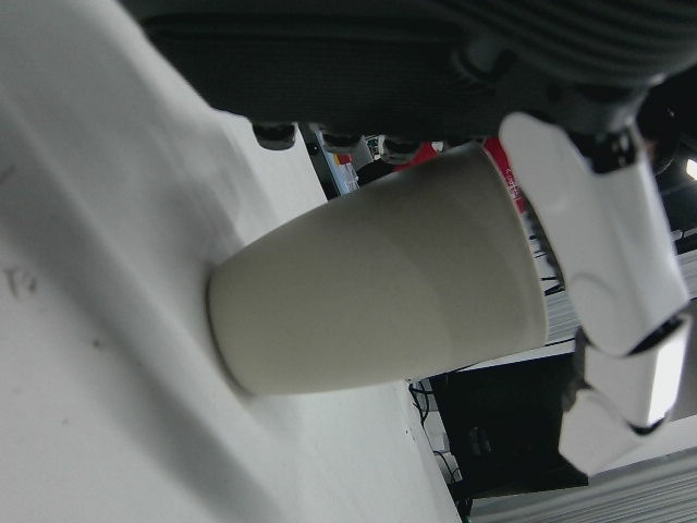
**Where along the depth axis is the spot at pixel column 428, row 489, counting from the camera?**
64.1 cm

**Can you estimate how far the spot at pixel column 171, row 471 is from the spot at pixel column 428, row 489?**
58.6 cm

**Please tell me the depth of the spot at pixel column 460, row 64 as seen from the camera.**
7.8 cm

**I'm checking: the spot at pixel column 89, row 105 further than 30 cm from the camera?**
no

